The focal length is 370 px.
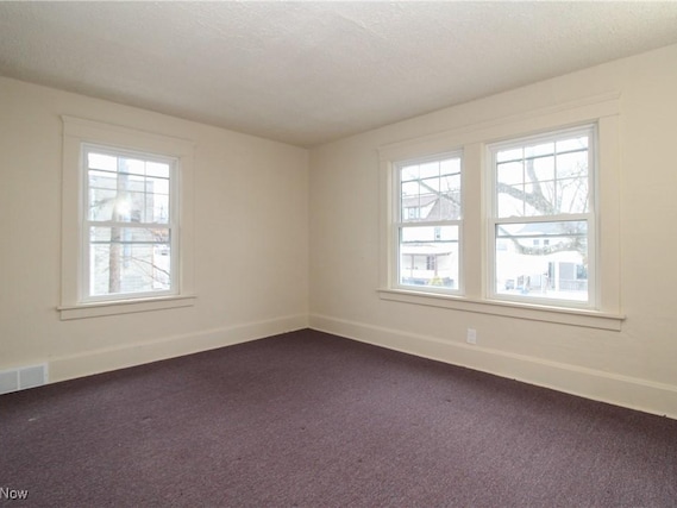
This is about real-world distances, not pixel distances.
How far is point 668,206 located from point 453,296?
1751 mm

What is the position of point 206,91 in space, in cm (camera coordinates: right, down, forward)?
(-115, -142, 325)

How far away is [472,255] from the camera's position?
3501 millimetres

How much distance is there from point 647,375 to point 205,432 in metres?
3.05

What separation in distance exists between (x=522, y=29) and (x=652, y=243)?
1714mm

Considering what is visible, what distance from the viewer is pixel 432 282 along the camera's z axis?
3.89 meters

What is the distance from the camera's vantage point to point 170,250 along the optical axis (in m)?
3.99

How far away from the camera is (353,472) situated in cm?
193

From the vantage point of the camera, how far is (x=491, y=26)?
230cm

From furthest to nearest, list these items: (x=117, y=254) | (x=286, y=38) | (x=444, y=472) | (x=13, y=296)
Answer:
(x=117, y=254)
(x=13, y=296)
(x=286, y=38)
(x=444, y=472)

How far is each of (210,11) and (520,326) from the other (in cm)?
325

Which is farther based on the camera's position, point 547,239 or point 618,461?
point 547,239

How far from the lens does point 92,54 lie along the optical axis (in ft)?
8.67

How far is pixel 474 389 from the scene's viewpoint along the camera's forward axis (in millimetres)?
2985

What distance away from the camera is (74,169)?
333cm

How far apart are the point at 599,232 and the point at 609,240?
0.10m

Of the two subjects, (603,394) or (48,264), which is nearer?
(603,394)

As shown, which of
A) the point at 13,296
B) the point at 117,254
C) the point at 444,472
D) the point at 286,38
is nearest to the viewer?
the point at 444,472

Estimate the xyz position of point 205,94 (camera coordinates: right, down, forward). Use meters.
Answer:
(-1.19, -1.42, 3.33)

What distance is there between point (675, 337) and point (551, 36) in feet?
7.17

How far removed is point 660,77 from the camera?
253cm

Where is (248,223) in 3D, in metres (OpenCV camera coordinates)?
(-1.11, -0.38, 4.58)
